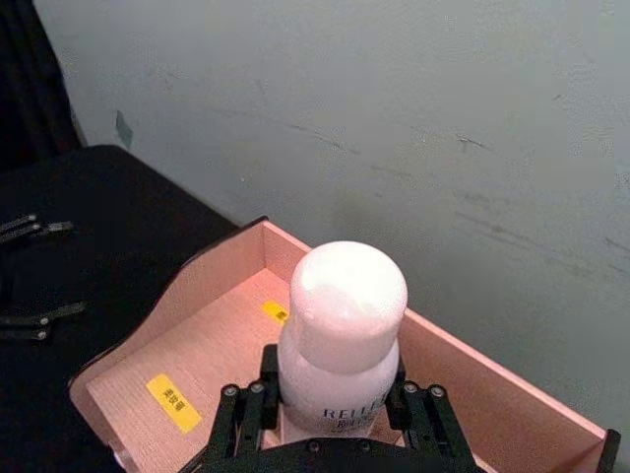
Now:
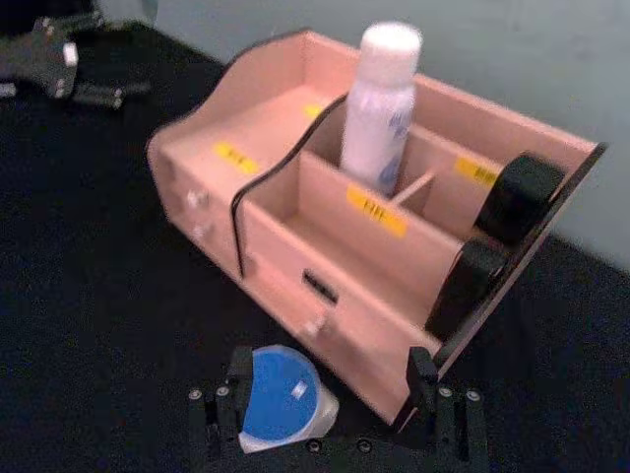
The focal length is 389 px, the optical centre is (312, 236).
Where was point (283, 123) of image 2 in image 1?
[236, 333]
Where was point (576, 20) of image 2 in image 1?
[564, 232]
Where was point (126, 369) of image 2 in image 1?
out of view
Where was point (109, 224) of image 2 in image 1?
[32, 454]
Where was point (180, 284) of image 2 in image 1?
out of view
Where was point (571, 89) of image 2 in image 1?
[567, 297]
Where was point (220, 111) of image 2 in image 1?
[163, 325]
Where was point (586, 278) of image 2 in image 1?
out of view
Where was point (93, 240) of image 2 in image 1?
out of view
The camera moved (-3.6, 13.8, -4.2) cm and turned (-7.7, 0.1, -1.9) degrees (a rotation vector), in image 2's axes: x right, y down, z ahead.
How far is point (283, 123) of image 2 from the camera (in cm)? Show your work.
Same point in image 1: (236, 333)
Lens distortion: small
Corrected for the turn = (236, 333) rotated by (7.7, -0.1, 1.9) degrees = (235, 276)
Parallax in y = 276 - 123 = 153 px
Pixels from centre = 276 - 236 = 40 px
Depth = (focal length × move down - pixels from centre × move ahead) / parallax = (389 × 13.8 - 40 × (-4.2)) / 153 = (5368.2 - (-168)) / 153 = 5536.2 / 153 = 36.2 cm
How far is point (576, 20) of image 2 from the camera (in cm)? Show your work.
Same point in image 1: (564, 232)
Lens distortion: small
Corrected for the turn = (564, 232) rotated by (7.7, -0.1, 1.9) degrees = (566, 188)
Parallax in y = 188 - 20 = 168 px
Pixels from centre = 188 - 236 = -48 px
Depth = (focal length × move down - pixels from centre × move ahead) / parallax = (389 × 13.8 - (-48) × (-4.2)) / 168 = (5368.2 - 201.6) / 168 = 5166.6 / 168 = 30.8 cm
